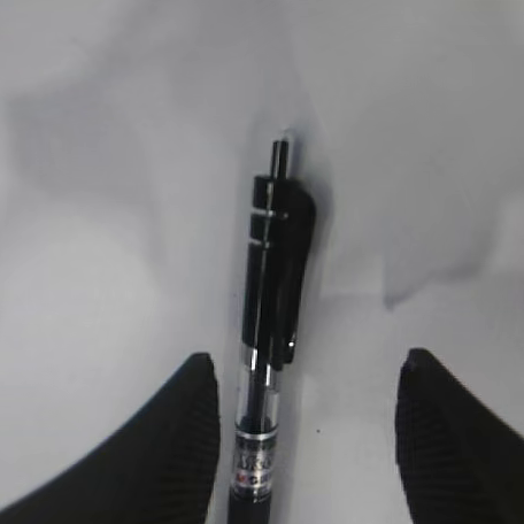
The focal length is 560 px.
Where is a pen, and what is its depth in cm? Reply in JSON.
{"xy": [268, 283], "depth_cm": 13.6}
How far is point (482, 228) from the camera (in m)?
0.146
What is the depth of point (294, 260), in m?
0.137
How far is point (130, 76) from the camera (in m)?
0.133
